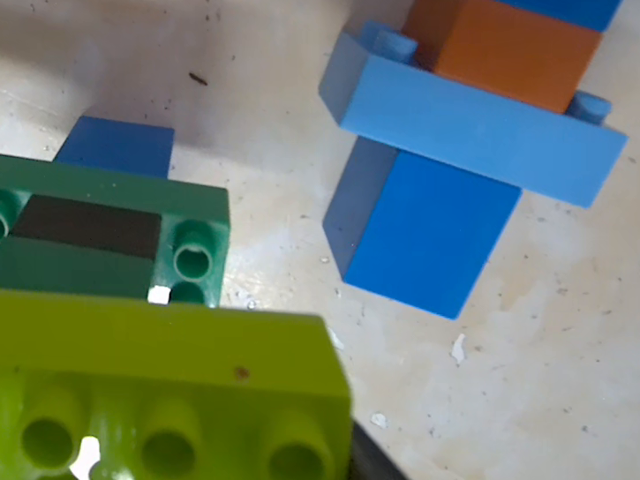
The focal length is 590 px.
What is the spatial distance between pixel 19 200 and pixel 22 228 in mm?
14

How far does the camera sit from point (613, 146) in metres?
0.174

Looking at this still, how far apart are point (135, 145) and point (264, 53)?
4.7 centimetres

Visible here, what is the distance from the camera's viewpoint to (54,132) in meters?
0.179

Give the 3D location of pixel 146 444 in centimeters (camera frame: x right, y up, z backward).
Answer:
(-2.3, -2.5, -8.1)

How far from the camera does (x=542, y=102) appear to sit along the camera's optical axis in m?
0.166

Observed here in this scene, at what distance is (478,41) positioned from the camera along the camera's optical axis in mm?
157

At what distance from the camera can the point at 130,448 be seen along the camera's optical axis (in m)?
0.084

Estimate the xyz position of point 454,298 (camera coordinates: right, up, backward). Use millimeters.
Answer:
(32, -13, -187)

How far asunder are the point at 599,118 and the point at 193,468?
134 millimetres

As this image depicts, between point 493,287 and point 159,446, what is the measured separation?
0.525 feet

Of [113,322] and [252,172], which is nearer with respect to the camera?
[113,322]

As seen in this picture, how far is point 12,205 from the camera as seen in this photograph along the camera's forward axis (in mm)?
128

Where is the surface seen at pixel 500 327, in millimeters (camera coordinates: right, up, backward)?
(53, -24, -233)

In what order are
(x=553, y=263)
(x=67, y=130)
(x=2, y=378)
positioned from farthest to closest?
(x=553, y=263), (x=67, y=130), (x=2, y=378)

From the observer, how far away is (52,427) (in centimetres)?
8.0

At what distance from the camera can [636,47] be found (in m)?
0.198

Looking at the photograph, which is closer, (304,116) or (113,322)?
(113,322)

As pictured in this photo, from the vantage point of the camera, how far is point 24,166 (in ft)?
0.440

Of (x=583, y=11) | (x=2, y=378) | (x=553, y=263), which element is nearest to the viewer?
(x=2, y=378)

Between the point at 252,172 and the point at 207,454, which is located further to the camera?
the point at 252,172

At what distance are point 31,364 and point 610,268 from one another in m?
0.194
